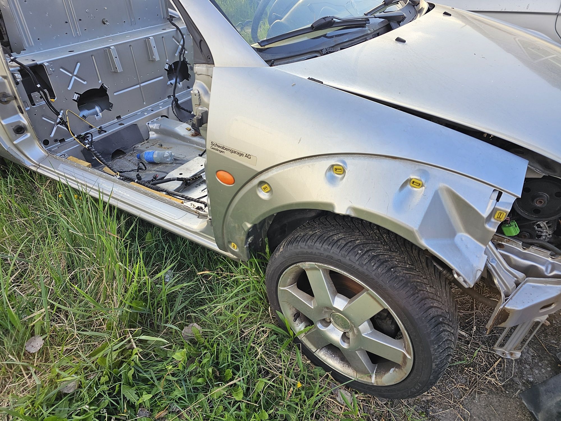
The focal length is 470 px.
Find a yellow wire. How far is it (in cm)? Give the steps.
Pixel: (75, 137)
Endpoints: (66, 109), (103, 166)
Span in the image = sqrt((103 - 66)**2 + (166 - 109)**2) = 68 px
Physical span ~ 34.2 cm
Depth = focal length * physical span / span in the image = 470 * 34.2 / 68 = 236.4 cm
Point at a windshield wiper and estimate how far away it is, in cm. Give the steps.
Pixel: (333, 24)
Endpoints: (257, 43), (403, 13)
Span in the image = sqrt((403 - 257)**2 + (43 - 13)**2) = 149 px
Physical span ~ 53.3 cm
Depth = focal length * physical span / span in the image = 470 * 53.3 / 149 = 168.1 cm
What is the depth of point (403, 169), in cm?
126.0
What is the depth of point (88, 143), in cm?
239.6
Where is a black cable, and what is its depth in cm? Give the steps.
Pixel: (140, 181)
Endpoints: (80, 135), (205, 207)
Span in the image = sqrt((205 - 80)**2 + (207 - 135)**2) = 144 px
Physical span ~ 64.2 cm
Depth = focal length * physical span / span in the image = 470 * 64.2 / 144 = 209.5 cm
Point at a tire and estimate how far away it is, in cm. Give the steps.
Pixel: (377, 289)
Endpoints: (284, 239), (442, 372)
Span in the image = sqrt((442 - 284)**2 + (372 - 239)**2) = 207 px
Physical span ~ 62.7 cm
Depth = focal length * physical span / span in the image = 470 * 62.7 / 207 = 142.4 cm
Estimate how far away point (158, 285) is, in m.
1.821
